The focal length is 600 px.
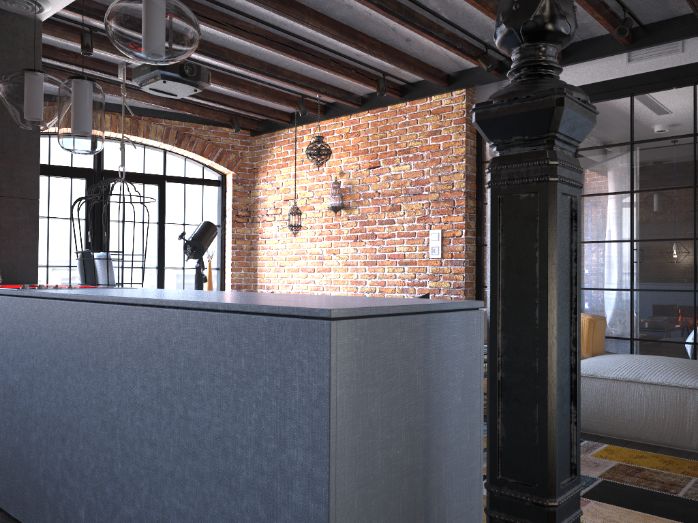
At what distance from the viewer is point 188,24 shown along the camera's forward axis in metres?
2.31

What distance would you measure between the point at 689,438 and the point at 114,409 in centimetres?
288

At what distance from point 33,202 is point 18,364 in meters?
1.69

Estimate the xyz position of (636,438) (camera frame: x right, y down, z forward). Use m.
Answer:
(1.59, 0.96, 3.34)

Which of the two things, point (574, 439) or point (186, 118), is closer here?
point (574, 439)

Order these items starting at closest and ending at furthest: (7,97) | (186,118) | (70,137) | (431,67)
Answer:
(70,137) < (7,97) < (431,67) < (186,118)

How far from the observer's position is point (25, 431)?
2.15 m

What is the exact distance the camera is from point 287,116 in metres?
6.75

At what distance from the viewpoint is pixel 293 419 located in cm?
124

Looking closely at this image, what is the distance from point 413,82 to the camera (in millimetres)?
5676

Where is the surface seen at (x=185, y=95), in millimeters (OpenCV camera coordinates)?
(-1156, -1203, 4280)

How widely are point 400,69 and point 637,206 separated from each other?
7.48 feet

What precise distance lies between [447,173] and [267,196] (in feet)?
8.08

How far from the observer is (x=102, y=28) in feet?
14.8

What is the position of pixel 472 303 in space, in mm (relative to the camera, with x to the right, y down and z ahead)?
(325, 100, 1587)

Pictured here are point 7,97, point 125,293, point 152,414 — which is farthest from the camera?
point 7,97

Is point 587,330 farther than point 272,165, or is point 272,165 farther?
point 272,165

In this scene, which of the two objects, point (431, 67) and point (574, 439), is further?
point (431, 67)

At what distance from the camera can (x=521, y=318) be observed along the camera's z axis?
1225mm

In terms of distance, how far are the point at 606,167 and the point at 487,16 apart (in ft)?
5.32

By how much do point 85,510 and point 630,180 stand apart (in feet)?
14.1

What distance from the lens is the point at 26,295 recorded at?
7.08ft

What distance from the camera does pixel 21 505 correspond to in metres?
2.16
